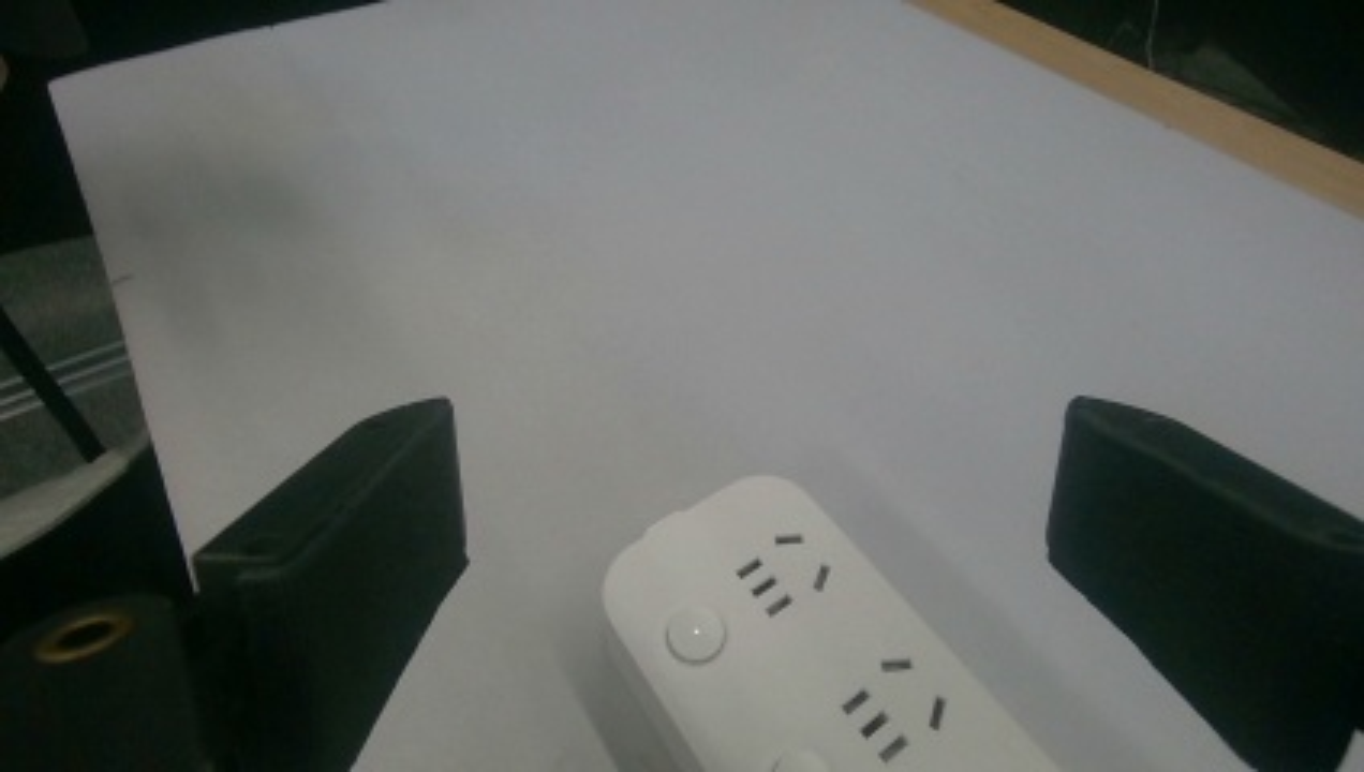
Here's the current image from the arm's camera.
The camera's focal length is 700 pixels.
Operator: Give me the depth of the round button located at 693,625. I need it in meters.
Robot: 0.178 meters
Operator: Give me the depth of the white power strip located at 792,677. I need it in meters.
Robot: 0.171 meters
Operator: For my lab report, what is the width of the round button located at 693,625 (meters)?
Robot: 0.015 meters
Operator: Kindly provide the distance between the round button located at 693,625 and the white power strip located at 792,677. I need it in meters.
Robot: 0.027 meters
